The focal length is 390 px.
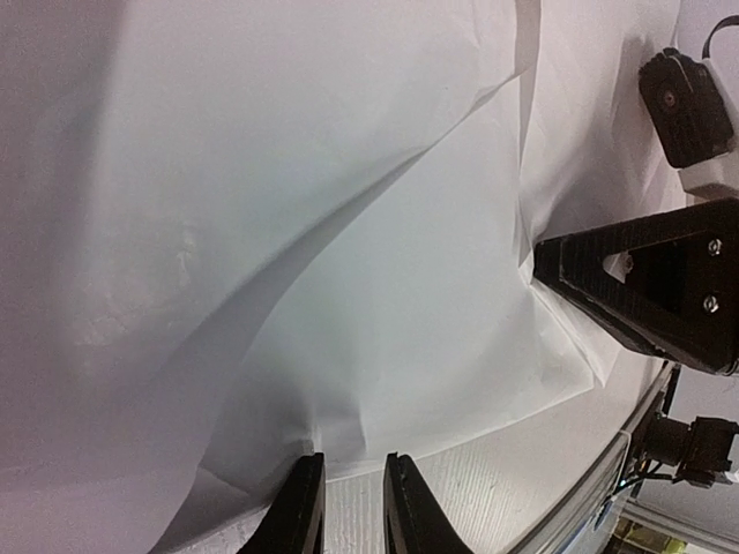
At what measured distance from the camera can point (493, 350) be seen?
13.8 cm

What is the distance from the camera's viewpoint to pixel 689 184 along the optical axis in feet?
0.454

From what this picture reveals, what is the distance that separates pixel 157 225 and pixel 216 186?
14mm

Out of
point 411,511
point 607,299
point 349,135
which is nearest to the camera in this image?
point 411,511

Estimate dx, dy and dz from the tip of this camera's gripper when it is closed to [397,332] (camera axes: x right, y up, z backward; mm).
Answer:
(10, 34, -14)

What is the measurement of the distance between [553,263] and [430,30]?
9.2 centimetres

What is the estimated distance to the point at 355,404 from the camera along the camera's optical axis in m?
0.102

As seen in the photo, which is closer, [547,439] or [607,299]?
[607,299]

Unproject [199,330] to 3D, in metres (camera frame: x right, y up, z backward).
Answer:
(-0.032, -0.012, -0.074)

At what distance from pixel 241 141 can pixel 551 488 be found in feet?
0.956

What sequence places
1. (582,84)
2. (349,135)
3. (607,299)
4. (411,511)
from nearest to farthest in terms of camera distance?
(411,511)
(349,135)
(607,299)
(582,84)

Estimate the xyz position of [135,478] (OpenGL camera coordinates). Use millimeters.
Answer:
(-49, -45, -68)

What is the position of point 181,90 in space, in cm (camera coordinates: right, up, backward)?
(-3.4, 3.4, -6.5)

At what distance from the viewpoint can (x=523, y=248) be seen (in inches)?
5.50

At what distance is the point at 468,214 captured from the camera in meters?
0.118

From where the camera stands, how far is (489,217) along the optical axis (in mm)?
125

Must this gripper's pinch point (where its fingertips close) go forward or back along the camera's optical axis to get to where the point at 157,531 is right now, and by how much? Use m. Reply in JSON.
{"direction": "back", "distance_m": 0.022}

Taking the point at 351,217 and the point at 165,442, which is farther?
the point at 351,217

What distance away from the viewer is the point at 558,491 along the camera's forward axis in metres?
0.245

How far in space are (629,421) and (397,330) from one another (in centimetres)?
44.7

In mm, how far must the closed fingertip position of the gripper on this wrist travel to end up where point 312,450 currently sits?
14

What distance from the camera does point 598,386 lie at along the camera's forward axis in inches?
9.80

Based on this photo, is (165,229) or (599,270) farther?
(599,270)

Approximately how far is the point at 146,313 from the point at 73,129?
0.037m

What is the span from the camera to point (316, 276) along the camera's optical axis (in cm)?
8.9

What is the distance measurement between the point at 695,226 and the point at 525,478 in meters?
0.163

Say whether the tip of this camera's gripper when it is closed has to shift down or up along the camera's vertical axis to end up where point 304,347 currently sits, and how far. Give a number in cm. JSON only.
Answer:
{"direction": "up", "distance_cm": 3.4}
